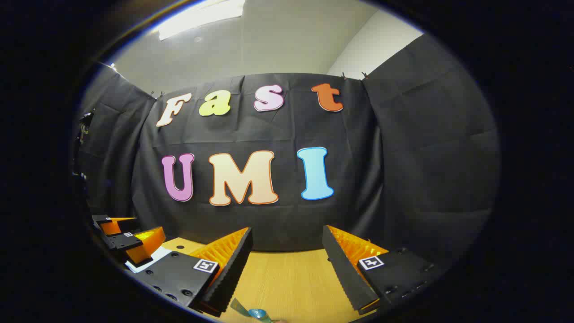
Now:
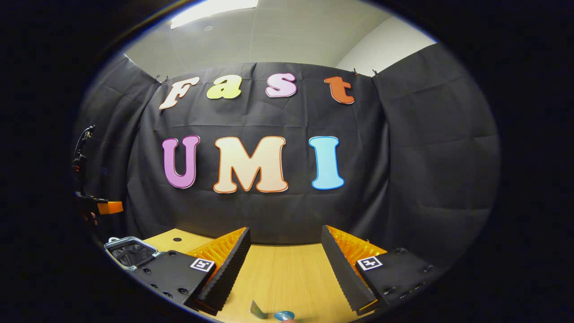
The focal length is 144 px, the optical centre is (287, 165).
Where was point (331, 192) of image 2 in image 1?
[321, 202]
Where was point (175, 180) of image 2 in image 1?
[175, 194]
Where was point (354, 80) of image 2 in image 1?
[342, 85]
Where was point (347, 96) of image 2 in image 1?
[335, 103]
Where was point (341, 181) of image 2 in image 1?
[331, 191]
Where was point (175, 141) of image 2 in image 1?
[172, 158]
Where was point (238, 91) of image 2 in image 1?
[228, 107]
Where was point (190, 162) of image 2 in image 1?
[187, 178]
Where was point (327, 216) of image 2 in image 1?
[318, 225]
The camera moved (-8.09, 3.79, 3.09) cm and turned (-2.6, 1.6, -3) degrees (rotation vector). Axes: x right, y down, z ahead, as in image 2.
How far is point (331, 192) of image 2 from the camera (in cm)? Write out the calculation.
Match in image 1: (321, 202)
Lens distortion: too large to triangulate
Depth by eye ≈ 73.0 cm
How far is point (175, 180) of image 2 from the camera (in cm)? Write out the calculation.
Match in image 1: (175, 194)
Lens distortion: too large to triangulate
Depth by eye ≈ 60.7 cm
